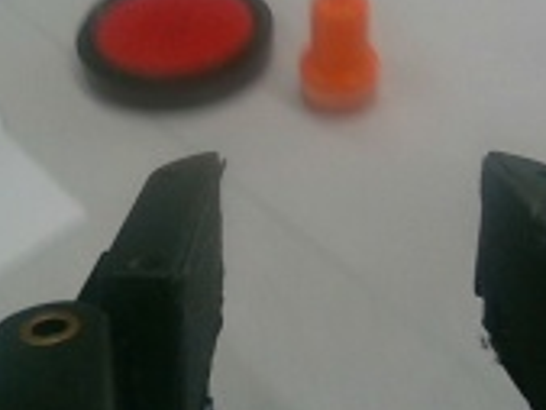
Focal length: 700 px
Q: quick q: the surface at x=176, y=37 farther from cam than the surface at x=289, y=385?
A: yes
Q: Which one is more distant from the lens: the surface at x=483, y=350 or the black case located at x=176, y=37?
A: the black case located at x=176, y=37
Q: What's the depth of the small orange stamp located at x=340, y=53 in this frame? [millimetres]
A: 216 mm
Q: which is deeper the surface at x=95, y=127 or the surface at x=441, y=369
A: the surface at x=95, y=127
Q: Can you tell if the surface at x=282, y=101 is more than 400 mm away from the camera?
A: no
